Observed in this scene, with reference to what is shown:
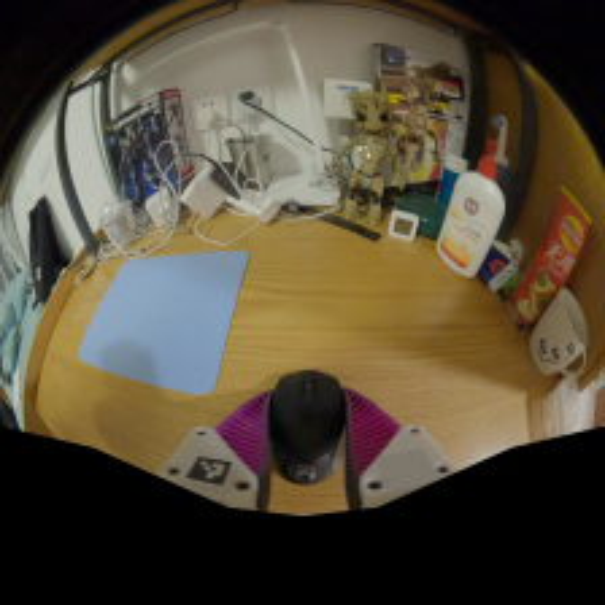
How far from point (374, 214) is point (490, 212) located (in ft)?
0.642

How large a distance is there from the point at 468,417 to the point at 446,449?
4.1cm

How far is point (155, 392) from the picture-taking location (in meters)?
0.200

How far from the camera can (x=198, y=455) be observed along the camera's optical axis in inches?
3.05

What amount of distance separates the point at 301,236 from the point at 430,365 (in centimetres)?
25.6

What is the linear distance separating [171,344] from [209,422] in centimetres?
10.4

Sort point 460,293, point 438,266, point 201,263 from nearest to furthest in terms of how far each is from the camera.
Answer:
point 460,293 < point 438,266 < point 201,263

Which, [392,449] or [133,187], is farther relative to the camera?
[133,187]

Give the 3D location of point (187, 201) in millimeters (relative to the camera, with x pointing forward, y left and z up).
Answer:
(358, 206, 180)

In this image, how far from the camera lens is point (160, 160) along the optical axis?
370 mm

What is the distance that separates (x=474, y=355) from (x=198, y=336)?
1.026 feet

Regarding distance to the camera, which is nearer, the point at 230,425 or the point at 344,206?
the point at 230,425

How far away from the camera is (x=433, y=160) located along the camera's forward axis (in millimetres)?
358

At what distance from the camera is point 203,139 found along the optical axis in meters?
0.405

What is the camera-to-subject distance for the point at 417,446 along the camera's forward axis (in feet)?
0.265

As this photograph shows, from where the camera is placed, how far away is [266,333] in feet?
0.807

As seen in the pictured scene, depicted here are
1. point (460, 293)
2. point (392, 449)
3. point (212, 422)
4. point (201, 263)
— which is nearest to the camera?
point (392, 449)

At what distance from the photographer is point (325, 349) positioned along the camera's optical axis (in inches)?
9.07

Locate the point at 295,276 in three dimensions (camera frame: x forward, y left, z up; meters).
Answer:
(0.297, 0.009, 0.031)

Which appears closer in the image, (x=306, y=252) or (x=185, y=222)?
(x=306, y=252)

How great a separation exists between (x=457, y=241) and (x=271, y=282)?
25.9cm

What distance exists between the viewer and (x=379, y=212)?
357 millimetres

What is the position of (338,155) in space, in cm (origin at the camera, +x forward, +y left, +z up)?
(35.5, -6.3, 25.7)
